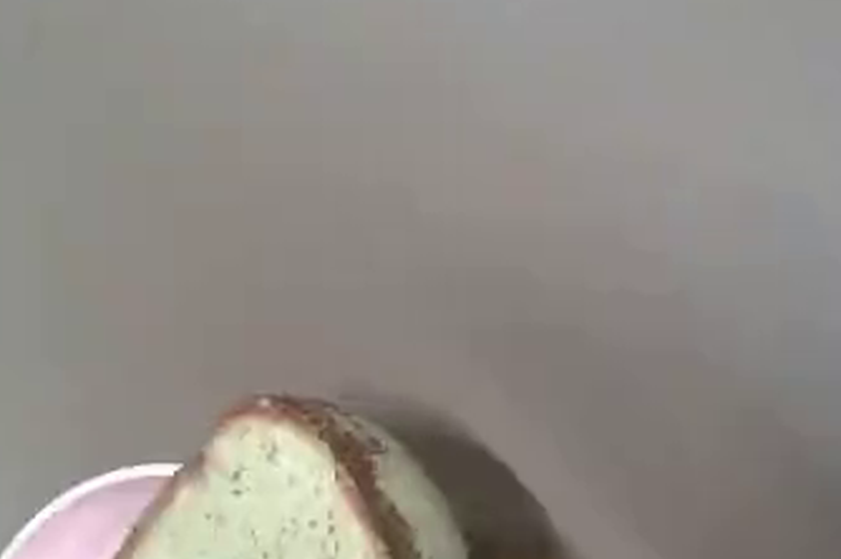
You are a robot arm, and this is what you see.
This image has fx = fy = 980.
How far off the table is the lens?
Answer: 18.8 centimeters.
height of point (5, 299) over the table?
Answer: 0.0 centimeters.
